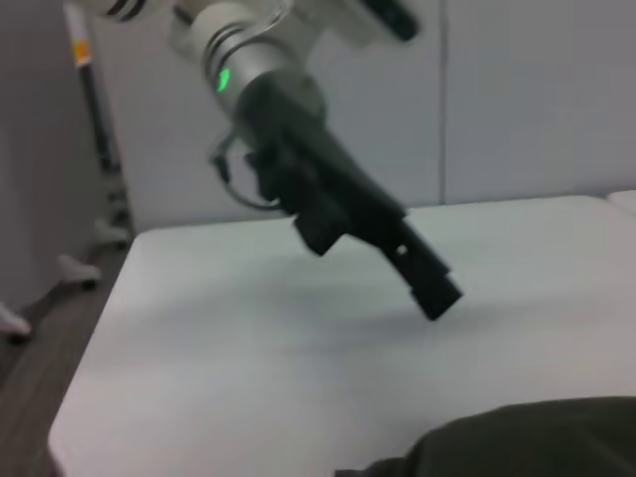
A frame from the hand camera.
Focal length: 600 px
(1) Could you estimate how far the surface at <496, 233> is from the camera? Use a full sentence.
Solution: Seen from the camera, the surface at <496, 233> lies at a depth of 70.2 cm.
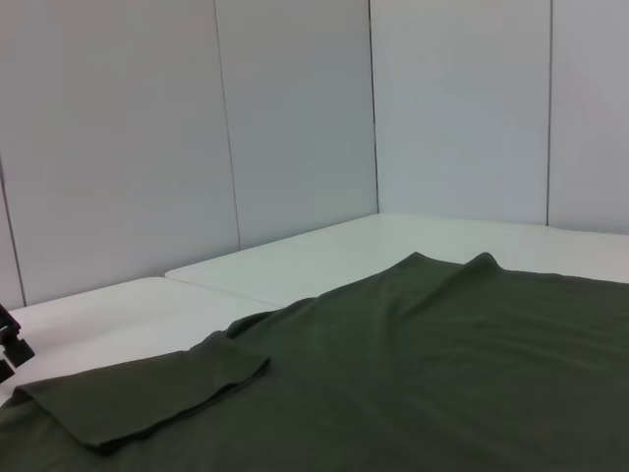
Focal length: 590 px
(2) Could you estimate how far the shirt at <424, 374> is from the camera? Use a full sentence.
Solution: Seen from the camera, the shirt at <424, 374> lies at a depth of 53.3 cm.
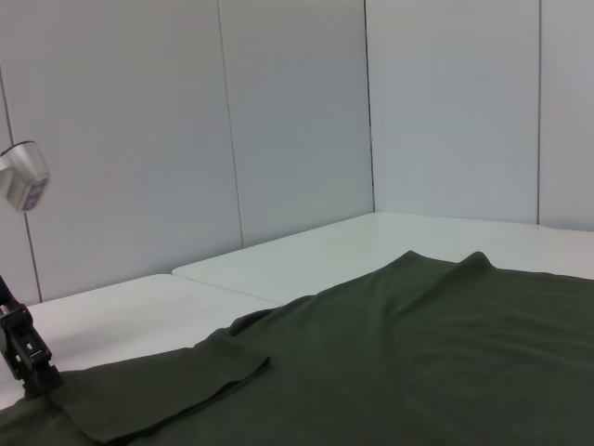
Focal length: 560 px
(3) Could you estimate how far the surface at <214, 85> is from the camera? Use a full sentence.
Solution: Seen from the camera, the surface at <214, 85> lies at a depth of 106.4 cm.
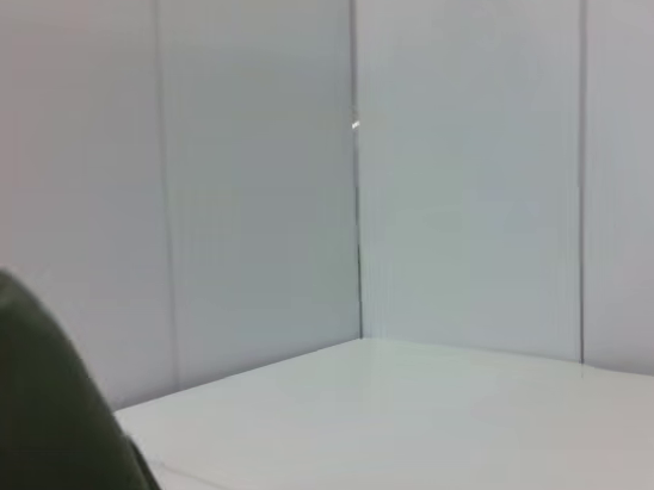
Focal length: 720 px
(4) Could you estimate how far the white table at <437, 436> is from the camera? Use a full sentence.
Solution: Seen from the camera, the white table at <437, 436> lies at a depth of 76.7 cm.
